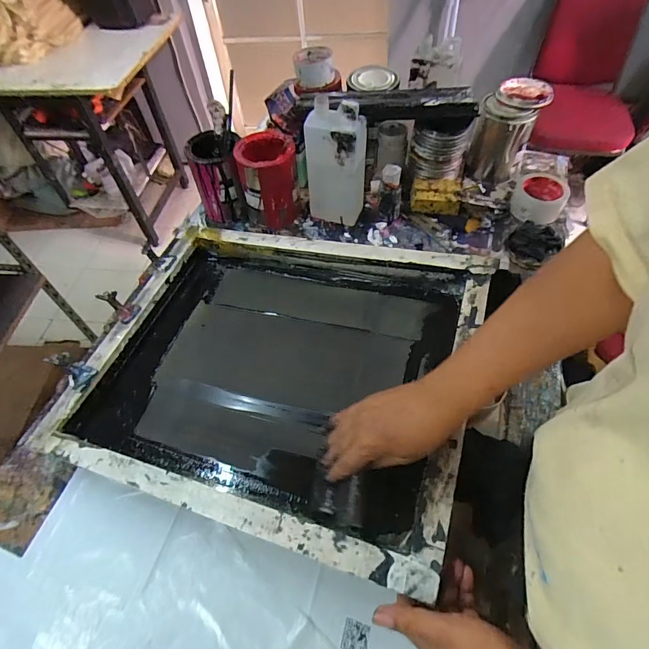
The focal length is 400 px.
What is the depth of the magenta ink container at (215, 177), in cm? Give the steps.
Endpoints: (212, 130), (210, 222)
True size: about 18.5 cm
Size in pixels = sqrt((212 - 210)^2 + (222 - 130)^2) = 92 px
Distance = focal length * true size / size in pixels = 400 * 18.5 / 92 = 80.4 cm
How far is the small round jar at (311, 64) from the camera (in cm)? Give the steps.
Endpoints: (314, 46), (314, 88)
True size: about 8.7 cm
Size in pixels = 88 - 46 = 42 px
Distance = focal length * true size / size in pixels = 400 * 8.7 / 42 = 82.9 cm
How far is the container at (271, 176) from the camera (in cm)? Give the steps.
Endpoints: (259, 131), (280, 230)
True size: about 19.5 cm
Size in pixels = sqrt((280 - 259)^2 + (230 - 131)^2) = 101 px
Distance = focal length * true size / size in pixels = 400 * 19.5 / 101 = 77.2 cm
